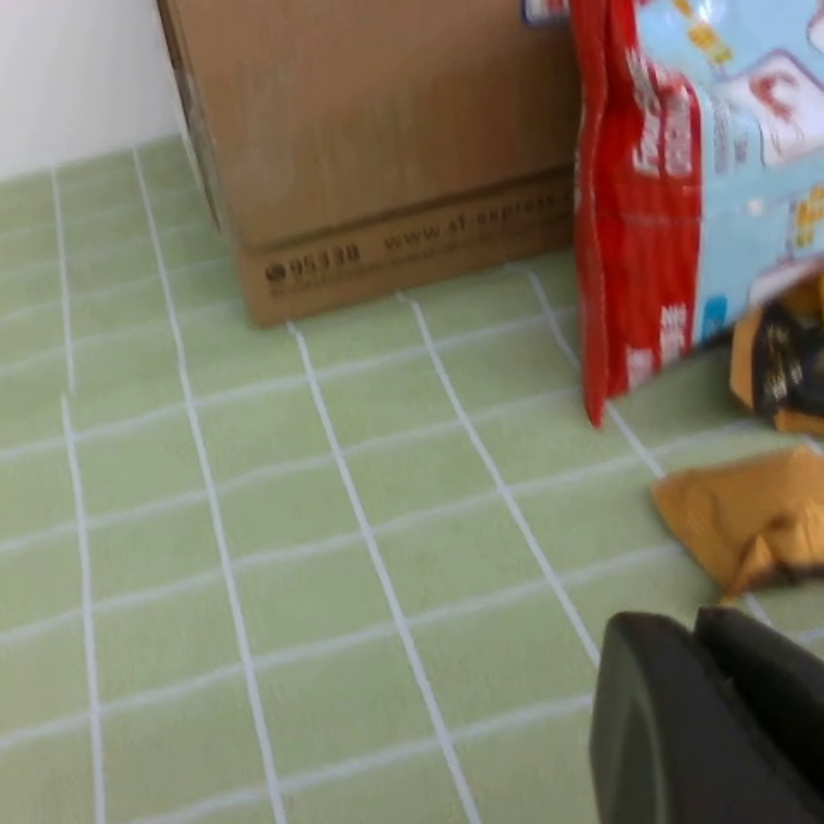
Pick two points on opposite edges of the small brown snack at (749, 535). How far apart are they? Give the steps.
True size ≈ 3.8 cm
Edge pixels: (735, 461), (760, 586)
Size in the image = sqrt((760 - 735)^2 + (586 - 461)^2) = 127 px
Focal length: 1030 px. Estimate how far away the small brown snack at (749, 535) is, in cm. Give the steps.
Distance from the camera = focal length * true size / size in the image = 1030 * 3.8 / 127 = 30.8 cm
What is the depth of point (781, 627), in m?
0.294
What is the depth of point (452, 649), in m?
0.308
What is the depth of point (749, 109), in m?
0.304
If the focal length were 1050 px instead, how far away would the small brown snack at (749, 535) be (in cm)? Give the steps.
Distance from the camera = focal length * true size / size in the image = 1050 * 3.8 / 127 = 31.4 cm
